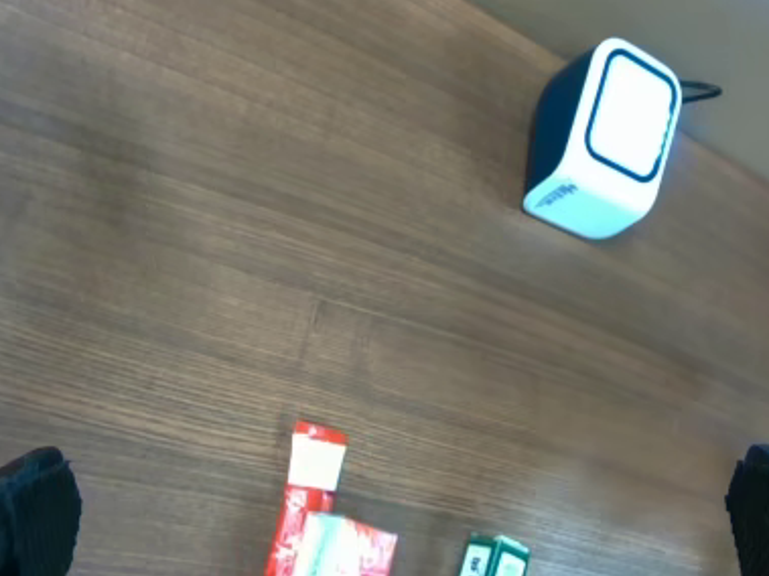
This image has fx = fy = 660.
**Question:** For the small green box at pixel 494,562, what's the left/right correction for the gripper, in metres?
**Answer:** 0.049 metres right

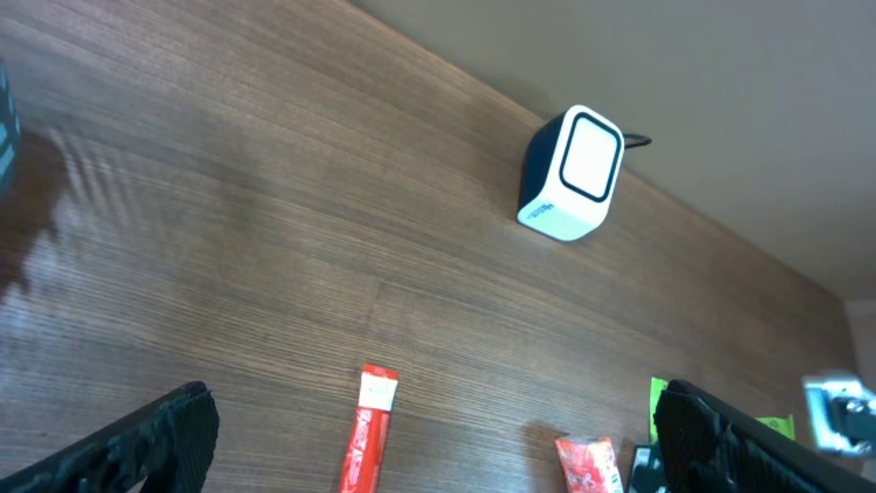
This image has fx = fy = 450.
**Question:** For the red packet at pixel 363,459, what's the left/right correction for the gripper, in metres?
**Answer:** 0.058 metres left

